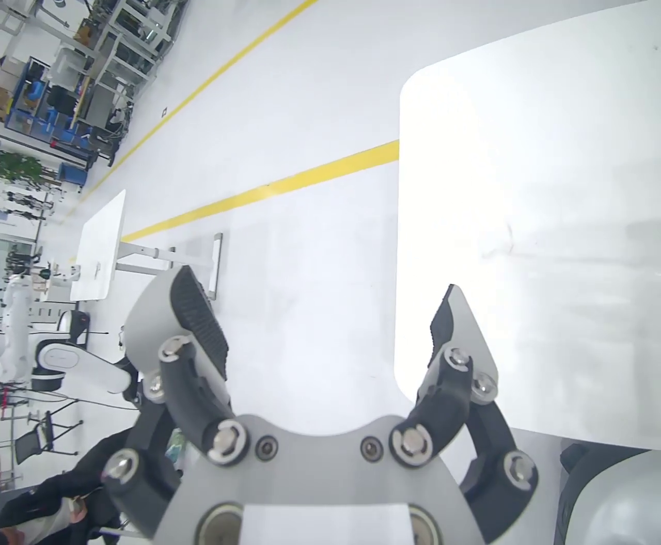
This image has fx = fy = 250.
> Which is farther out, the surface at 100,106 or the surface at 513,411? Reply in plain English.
Probably the surface at 100,106.
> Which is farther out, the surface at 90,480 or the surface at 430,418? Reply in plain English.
Probably the surface at 90,480.
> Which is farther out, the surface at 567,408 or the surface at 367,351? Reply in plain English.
Probably the surface at 367,351.
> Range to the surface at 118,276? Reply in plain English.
The camera is 2777 mm from the surface at 118,276.
